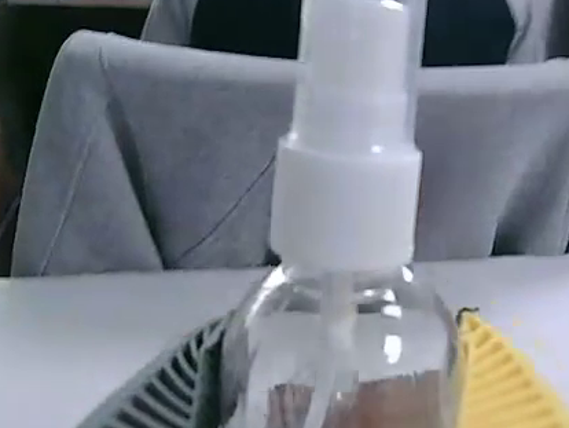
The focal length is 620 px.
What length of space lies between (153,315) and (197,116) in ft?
0.517

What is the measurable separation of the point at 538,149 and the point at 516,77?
7.8 centimetres

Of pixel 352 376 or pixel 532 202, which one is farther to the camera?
pixel 532 202

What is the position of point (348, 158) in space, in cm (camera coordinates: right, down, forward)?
(1.0, -0.8, 9.3)

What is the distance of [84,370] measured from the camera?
1.448 feet

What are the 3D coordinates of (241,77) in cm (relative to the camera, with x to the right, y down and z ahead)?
(-3.2, -10.2, 46.5)

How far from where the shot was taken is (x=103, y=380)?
43.3 centimetres

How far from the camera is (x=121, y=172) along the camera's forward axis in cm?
50.3

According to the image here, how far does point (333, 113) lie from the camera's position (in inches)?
3.68

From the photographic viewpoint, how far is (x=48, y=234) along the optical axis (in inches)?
20.50

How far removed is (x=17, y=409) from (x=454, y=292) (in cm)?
33.0

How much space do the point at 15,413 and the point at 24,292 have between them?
124 millimetres

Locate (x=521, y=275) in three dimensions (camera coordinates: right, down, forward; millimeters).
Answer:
(202, 53, 522)

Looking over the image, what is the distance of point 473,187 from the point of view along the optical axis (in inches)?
21.31

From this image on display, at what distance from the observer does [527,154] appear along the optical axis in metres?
0.532

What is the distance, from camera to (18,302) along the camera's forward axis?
502 mm

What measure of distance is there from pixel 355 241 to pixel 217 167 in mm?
426

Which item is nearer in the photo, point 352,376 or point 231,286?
point 352,376

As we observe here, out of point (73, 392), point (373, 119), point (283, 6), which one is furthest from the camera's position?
point (283, 6)

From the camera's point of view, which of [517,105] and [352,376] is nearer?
[352,376]

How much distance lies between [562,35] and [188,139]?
2423mm

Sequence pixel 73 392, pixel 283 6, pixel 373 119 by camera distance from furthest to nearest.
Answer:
1. pixel 283 6
2. pixel 73 392
3. pixel 373 119

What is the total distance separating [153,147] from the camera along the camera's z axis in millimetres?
497
